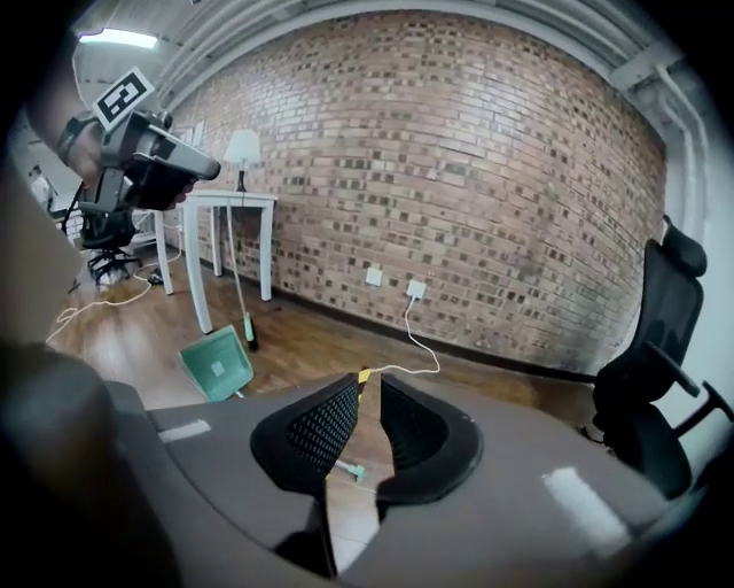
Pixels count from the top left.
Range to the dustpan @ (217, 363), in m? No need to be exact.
Approximately 0.53 meters.
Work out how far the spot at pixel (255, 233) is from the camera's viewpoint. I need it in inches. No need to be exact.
Approximately 45 inches.
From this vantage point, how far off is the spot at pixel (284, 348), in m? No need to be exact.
Approximately 0.84 meters.
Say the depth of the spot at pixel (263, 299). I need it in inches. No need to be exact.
Approximately 47 inches.
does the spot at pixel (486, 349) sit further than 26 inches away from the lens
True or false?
True.
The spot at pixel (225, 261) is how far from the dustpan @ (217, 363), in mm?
Approximately 1228 millimeters.
